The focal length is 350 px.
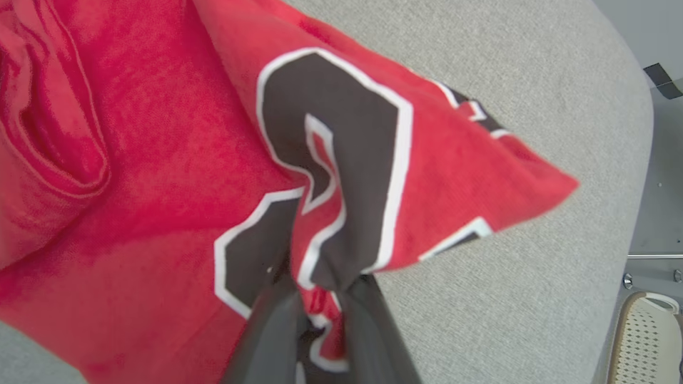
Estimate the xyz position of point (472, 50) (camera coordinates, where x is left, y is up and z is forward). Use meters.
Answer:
(-0.091, 0.099, 0.253)

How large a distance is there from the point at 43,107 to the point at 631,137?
440mm

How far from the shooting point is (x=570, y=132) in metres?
0.293

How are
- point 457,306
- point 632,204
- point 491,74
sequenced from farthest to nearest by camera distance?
1. point 632,204
2. point 491,74
3. point 457,306

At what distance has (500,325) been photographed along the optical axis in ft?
0.780

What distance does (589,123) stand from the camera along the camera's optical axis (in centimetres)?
30.8

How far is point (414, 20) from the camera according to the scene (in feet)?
0.765

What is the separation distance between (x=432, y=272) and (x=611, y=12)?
50.7cm

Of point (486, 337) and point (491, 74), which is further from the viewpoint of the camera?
point (491, 74)

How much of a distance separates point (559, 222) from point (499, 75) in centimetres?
11.7

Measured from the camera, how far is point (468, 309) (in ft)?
0.746

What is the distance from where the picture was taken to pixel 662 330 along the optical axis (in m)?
0.727

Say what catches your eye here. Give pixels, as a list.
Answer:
- garment (136, 156)

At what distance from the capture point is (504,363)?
0.238 meters

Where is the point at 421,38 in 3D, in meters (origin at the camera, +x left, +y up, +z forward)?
(-0.051, 0.100, 0.233)

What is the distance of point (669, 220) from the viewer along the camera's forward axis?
110.9 centimetres

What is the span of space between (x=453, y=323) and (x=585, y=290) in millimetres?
132

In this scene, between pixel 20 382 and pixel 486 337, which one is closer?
pixel 20 382
